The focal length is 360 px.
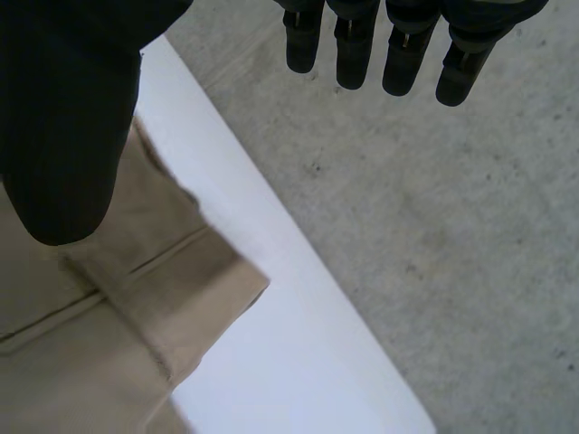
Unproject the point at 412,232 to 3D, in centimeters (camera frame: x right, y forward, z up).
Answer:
(18.4, 51.7, -2.7)

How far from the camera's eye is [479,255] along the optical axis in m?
0.499

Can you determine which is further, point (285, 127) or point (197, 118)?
point (285, 127)

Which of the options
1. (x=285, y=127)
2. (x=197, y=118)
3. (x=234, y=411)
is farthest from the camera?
(x=285, y=127)

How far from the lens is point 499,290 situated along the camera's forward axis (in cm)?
49.9

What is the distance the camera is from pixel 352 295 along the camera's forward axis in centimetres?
55.1

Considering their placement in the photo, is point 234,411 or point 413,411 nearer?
point 234,411

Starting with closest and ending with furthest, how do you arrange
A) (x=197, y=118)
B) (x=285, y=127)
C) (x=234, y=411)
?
1. (x=234, y=411)
2. (x=197, y=118)
3. (x=285, y=127)

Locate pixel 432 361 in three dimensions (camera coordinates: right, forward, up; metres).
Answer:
(0.222, 0.535, -0.223)

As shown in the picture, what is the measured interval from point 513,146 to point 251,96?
1.232 feet

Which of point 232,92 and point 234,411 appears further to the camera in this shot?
point 232,92

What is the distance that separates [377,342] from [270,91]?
41.6 cm

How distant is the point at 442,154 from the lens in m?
0.492

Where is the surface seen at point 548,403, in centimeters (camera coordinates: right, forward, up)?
(37.4, 50.4, -27.0)

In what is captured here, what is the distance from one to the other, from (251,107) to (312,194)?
0.542 feet

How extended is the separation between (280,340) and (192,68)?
1.489ft

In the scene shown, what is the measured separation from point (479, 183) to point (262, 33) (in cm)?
38.0

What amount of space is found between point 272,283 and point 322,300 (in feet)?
0.394

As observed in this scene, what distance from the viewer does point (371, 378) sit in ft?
1.405

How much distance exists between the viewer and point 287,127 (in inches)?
21.28

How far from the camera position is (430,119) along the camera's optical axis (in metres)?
0.490

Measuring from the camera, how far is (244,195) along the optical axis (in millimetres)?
432

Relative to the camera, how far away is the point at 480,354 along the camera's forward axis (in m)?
0.517
